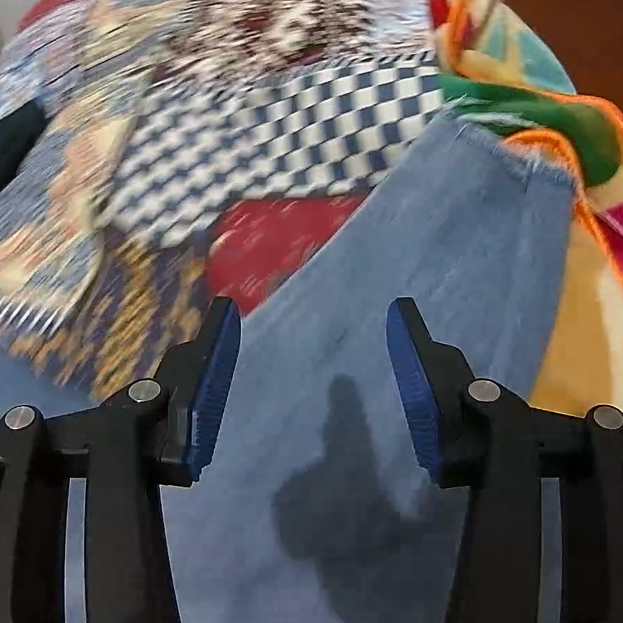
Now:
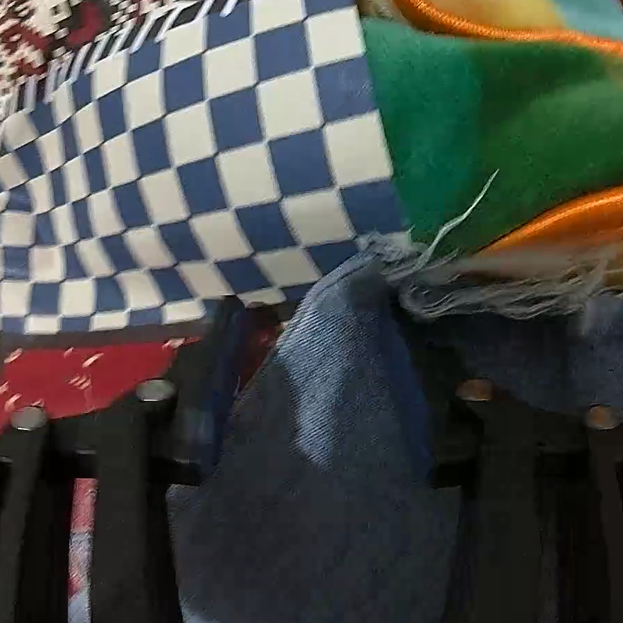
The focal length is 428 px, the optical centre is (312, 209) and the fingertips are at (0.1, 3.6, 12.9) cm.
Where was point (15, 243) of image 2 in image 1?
[245, 153]
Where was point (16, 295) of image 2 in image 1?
[242, 177]
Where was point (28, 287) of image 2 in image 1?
[251, 174]
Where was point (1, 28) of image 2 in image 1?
[236, 42]
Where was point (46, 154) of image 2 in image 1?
[276, 111]
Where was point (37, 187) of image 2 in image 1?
[265, 128]
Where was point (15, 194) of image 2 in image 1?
[250, 129]
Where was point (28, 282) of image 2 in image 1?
[252, 171]
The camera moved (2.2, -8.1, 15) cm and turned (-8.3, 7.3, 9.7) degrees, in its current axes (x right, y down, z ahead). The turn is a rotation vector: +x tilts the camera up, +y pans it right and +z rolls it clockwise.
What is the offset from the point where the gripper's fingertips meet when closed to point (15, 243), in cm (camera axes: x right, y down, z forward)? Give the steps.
In image 1: (245, 153)
Lens distortion: too large to triangulate
Depth ≈ 14.5 cm
Right of the camera ≈ -12.3 cm
Down from the camera ≈ 1.4 cm
Offset = (right, down, depth) - fingertips = (-12.3, 1.4, 14.5) - (0.1, 3.6, 12.9) = (-12.4, -2.2, 1.6) cm
If I closed now, would that point be between the fingertips? no
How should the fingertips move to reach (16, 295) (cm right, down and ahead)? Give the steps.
In image 1: (242, 177)
Lens distortion: too large to triangulate
Depth ≈ 13.5 cm
Right of the camera ≈ -11.6 cm
Down from the camera ≈ 3.4 cm
Offset = (right, down, depth) - fingertips = (-11.6, 3.4, 13.5) - (0.1, 3.6, 12.9) = (-11.7, -0.2, 0.6) cm
If I closed now, would that point be between the fingertips? no
